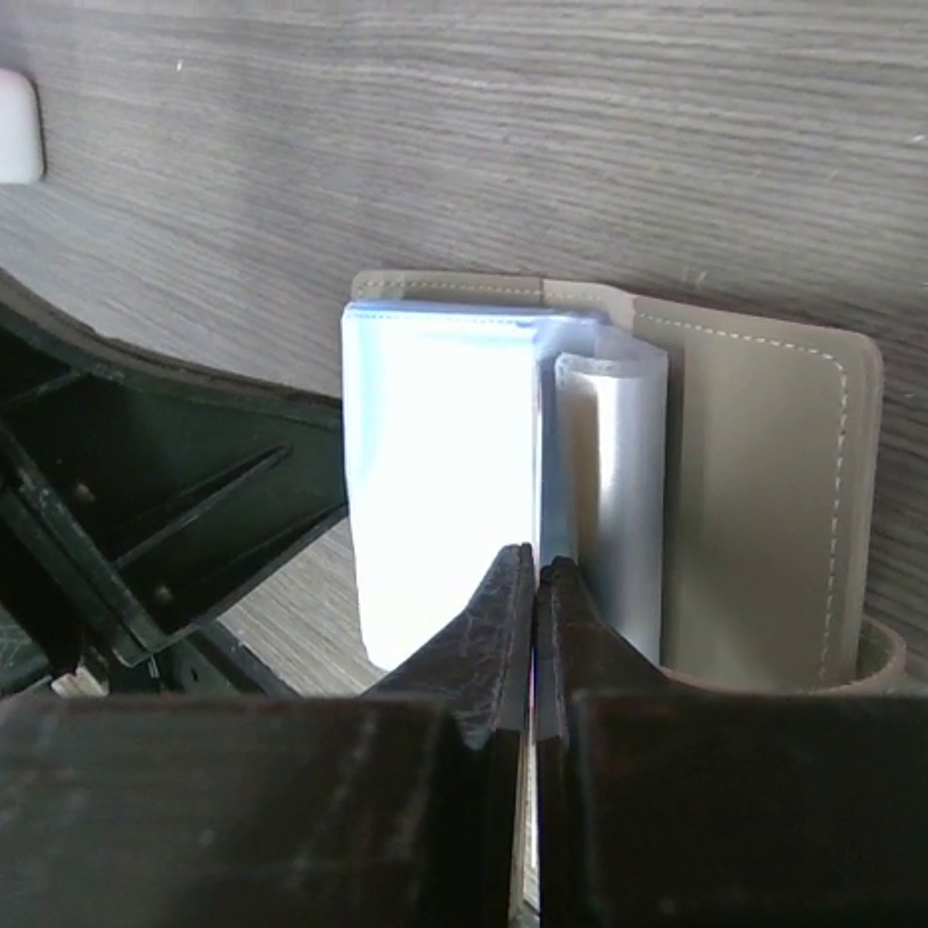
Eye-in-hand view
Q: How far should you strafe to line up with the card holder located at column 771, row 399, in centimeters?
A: Right: 4.2 cm
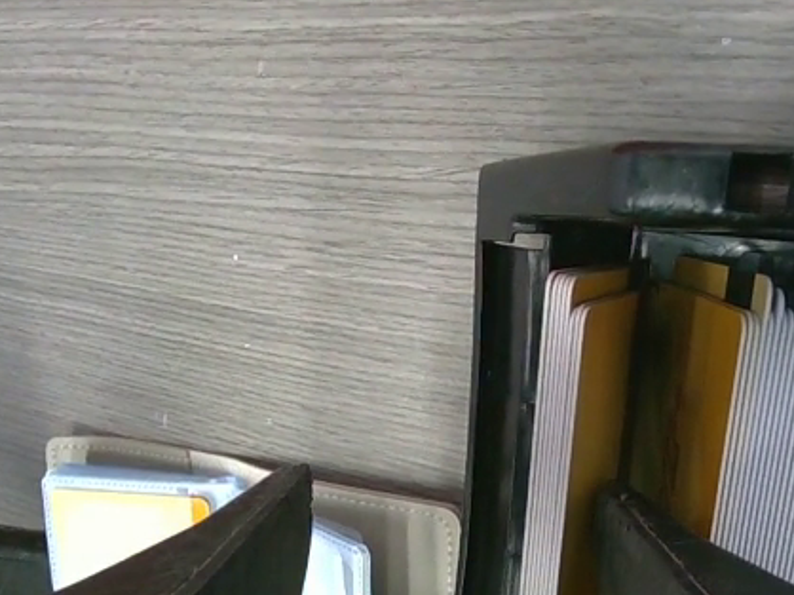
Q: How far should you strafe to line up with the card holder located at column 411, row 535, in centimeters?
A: Left: 1.2 cm
